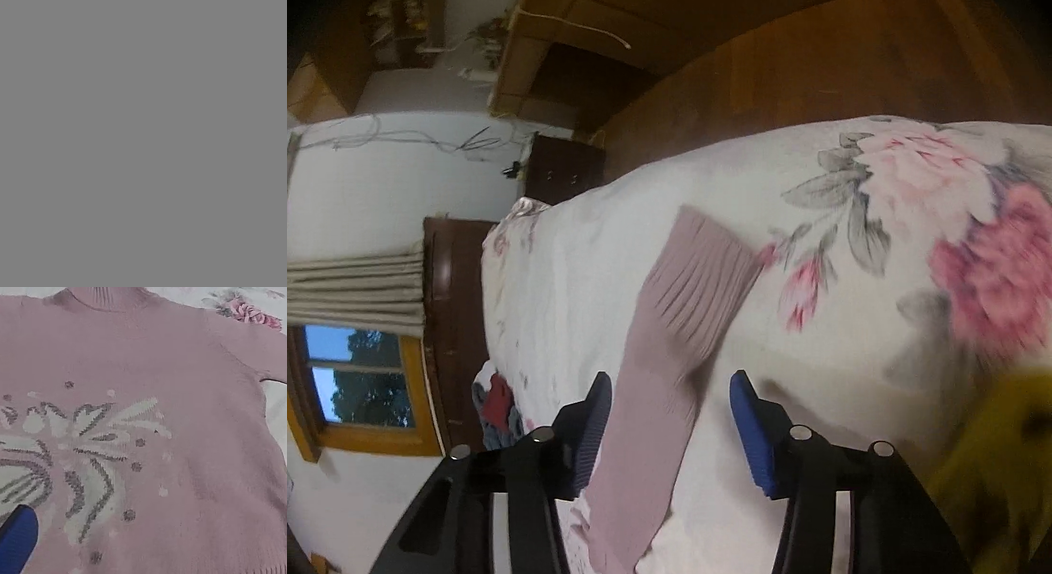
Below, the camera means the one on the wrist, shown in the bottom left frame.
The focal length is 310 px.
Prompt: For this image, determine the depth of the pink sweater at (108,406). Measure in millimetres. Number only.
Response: 378

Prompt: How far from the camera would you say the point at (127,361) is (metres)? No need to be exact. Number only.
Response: 0.43

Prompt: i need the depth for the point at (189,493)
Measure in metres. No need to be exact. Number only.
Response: 0.33

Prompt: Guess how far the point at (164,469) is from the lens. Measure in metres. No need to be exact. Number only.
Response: 0.34

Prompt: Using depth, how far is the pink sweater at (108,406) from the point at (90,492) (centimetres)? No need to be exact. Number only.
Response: 12

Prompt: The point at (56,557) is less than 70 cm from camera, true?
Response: yes

